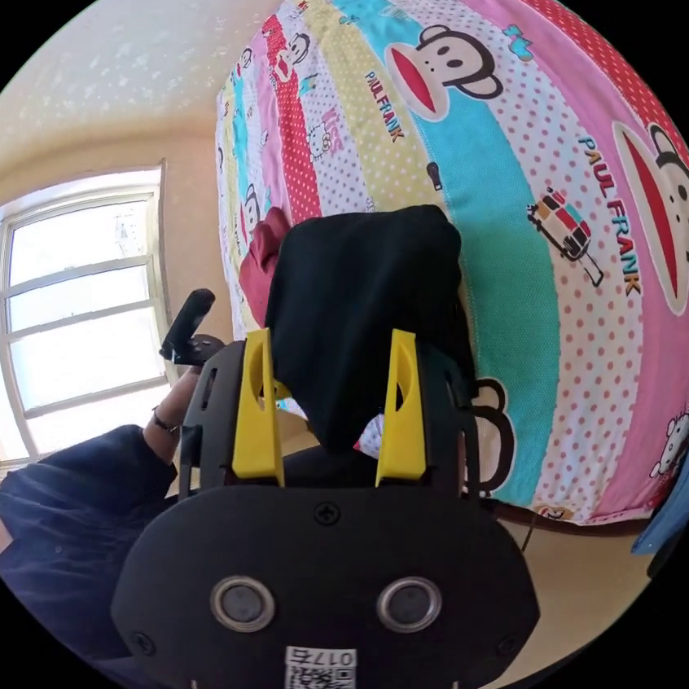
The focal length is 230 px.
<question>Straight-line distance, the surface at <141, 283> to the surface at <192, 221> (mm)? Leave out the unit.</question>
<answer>495</answer>
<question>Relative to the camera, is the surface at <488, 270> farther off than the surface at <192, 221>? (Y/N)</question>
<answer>N.</answer>
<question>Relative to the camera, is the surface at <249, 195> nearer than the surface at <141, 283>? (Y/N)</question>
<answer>Y.</answer>
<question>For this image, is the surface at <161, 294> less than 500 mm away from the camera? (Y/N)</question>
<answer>N.</answer>
